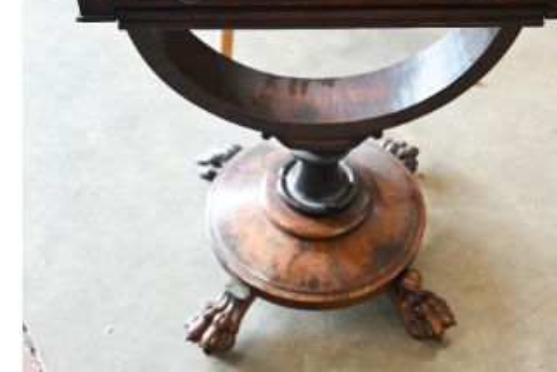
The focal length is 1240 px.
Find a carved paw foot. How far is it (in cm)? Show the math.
Location: (421, 307)
Edges: (396, 279), (441, 338)
Size in pixels = sqrt((441 - 396)^2 + (338 - 279)^2) = 74 px
Actual size ≈ 9.7 cm
Distance = focal length * actual size / size in pixels = 1240 * 9.7 / 74 = 162.5 cm
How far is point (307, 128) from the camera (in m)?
1.50
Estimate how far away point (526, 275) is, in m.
1.73
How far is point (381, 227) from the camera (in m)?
1.68
